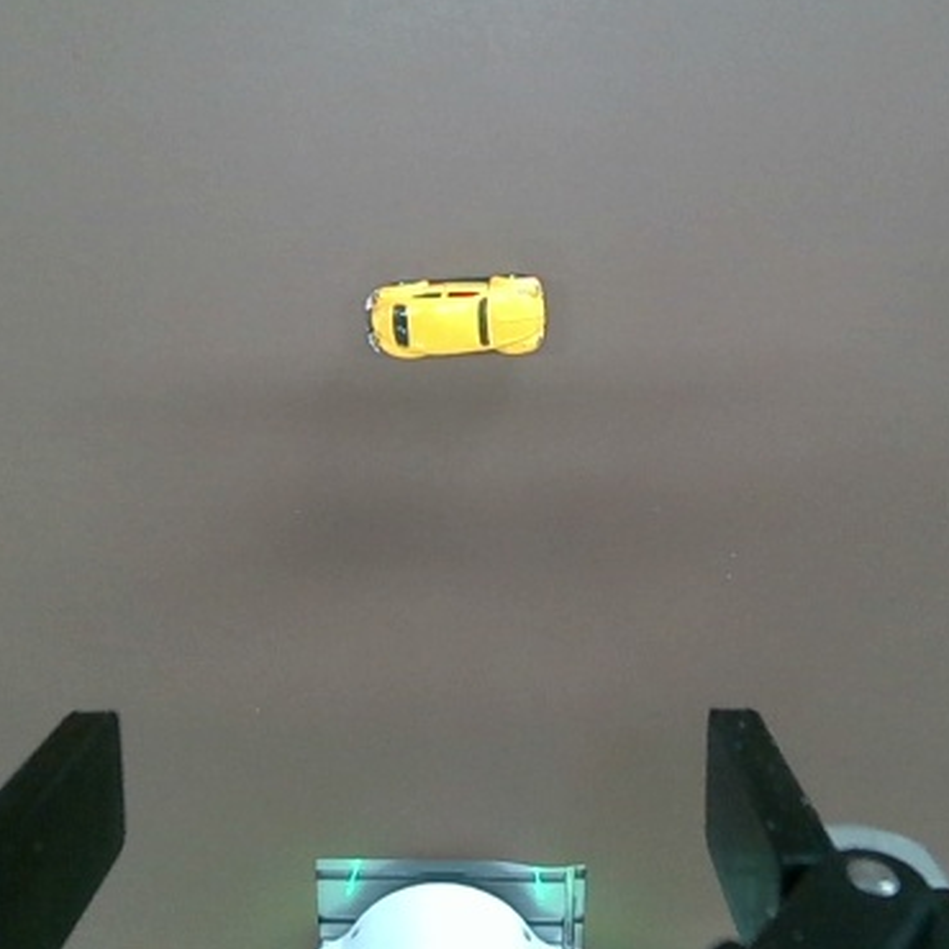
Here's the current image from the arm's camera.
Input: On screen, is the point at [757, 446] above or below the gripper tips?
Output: Above
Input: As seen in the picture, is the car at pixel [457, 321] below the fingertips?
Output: Nope
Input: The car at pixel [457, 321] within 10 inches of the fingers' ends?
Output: Nope
